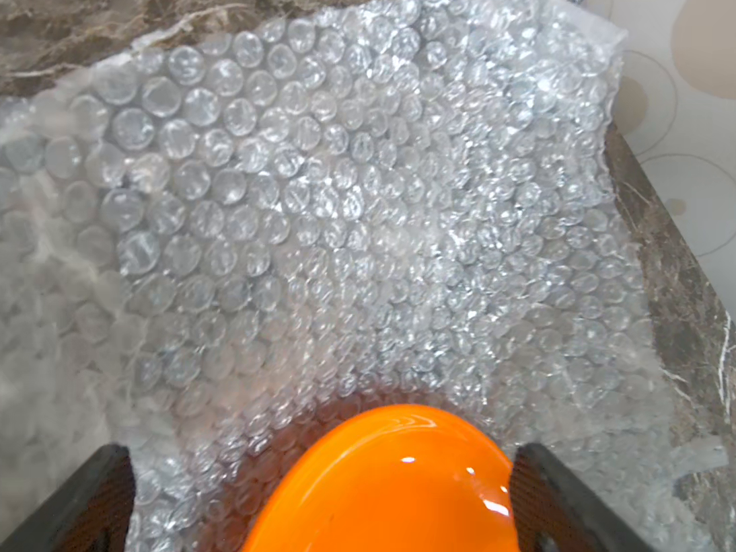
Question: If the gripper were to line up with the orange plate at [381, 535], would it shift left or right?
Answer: right

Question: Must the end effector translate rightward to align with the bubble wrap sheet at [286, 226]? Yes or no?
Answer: no

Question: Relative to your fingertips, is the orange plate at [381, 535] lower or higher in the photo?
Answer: lower

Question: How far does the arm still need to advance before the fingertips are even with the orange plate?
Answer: ~0.04 m

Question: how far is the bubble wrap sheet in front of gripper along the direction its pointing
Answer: ~0.11 m

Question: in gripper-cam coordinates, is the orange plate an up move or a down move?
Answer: down

